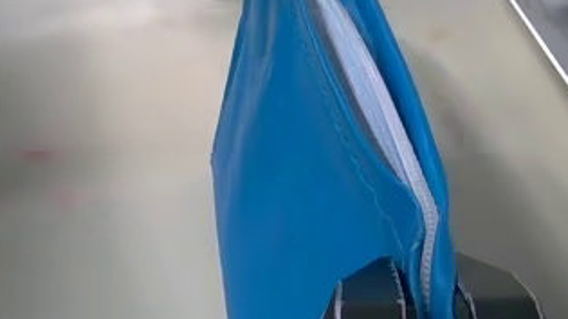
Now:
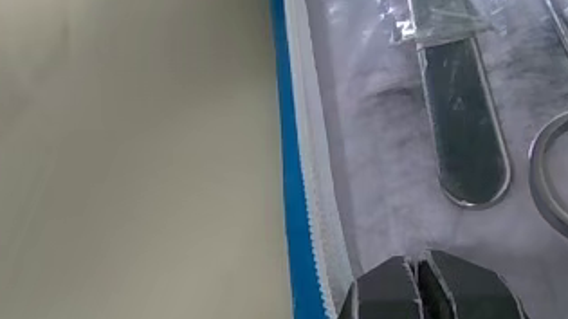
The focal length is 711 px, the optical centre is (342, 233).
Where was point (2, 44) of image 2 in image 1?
out of view
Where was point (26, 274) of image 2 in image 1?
out of view
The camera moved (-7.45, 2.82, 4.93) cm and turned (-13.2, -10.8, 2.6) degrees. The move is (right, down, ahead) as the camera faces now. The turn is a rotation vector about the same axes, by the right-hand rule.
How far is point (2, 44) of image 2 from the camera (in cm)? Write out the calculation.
Same point in image 1: out of view, so can't triangulate
Estimated depth ≈ 16.3 cm
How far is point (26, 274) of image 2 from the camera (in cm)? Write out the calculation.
Same point in image 1: out of view, so can't triangulate
Estimated depth ≈ 12.2 cm
